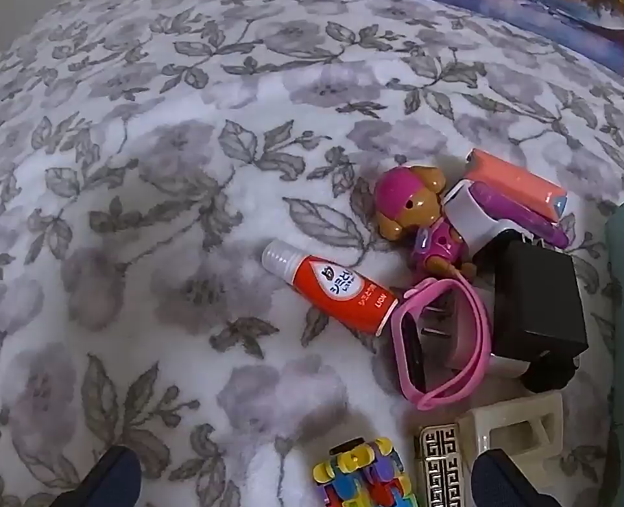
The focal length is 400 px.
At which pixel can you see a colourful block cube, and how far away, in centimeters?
(364,492), 14.1 centimeters

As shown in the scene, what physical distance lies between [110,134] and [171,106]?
0.176ft

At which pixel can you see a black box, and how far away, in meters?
(540, 304), 0.154 meters

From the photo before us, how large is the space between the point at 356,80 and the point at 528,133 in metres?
0.145

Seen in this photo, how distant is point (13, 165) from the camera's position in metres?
0.288

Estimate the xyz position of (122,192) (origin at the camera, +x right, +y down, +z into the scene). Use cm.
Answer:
(-13.2, -4.8, 25.8)

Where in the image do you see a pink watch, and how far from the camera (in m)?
[439, 343], 0.201 m

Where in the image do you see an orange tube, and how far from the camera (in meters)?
(335, 291), 0.196 meters

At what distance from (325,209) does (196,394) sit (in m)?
0.132

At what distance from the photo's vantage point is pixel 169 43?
362mm

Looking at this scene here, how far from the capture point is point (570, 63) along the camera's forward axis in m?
0.356

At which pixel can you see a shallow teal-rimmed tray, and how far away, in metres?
[621,330], 0.191 metres

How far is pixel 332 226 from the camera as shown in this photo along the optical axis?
23.8 cm

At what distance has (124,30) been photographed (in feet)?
1.293

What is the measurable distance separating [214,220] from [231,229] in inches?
0.54

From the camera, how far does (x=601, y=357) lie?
0.195 meters

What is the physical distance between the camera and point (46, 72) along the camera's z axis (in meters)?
0.369

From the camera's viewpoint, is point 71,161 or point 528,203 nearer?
point 528,203

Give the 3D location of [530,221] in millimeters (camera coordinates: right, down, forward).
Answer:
(129, -24, 212)

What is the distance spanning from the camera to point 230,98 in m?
0.294

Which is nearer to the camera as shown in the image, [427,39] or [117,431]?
[117,431]

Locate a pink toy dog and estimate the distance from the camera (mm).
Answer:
(416, 213), 212 mm

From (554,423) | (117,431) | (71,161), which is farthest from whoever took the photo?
(71,161)
